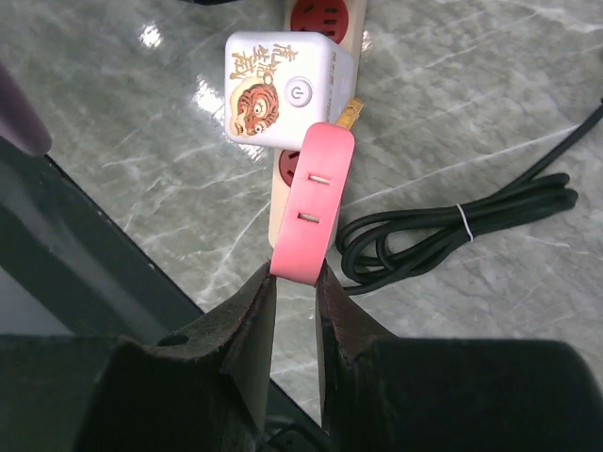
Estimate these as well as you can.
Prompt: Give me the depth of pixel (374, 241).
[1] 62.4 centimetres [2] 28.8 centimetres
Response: 2

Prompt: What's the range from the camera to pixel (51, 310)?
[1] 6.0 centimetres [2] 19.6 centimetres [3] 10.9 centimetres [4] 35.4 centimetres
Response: 4

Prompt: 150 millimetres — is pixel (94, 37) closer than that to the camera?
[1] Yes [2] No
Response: 2

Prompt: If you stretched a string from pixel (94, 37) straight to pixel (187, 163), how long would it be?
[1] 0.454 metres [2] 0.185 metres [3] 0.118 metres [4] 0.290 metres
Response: 3

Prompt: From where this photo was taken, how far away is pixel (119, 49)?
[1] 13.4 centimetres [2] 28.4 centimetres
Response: 2

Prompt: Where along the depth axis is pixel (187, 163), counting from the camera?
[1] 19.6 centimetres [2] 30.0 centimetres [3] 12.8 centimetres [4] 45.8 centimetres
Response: 2

